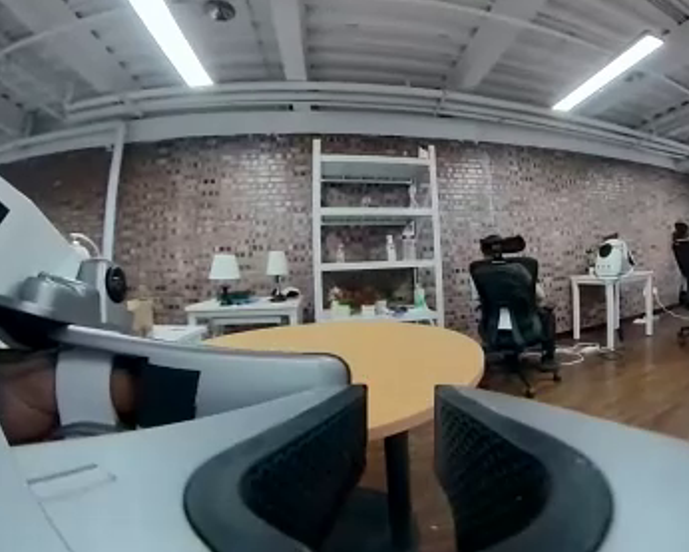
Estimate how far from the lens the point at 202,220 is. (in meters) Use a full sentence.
Seen from the camera, the point at 202,220 lies at a depth of 2.89 m.
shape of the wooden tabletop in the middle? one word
Round
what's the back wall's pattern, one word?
Brick
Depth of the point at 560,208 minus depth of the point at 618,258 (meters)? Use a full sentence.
The range offset of the point at 560,208 beyond the point at 618,258 is 0.67 m.
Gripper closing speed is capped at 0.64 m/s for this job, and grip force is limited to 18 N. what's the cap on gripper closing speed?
The gripper closing speed is capped at 0.64 m/s.
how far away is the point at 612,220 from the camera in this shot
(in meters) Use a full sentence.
In this image, the depth of the point at 612,220 is roughly 3.01 m.
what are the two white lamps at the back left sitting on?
They're on a white table against the wall.
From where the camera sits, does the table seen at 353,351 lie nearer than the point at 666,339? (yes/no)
Yes
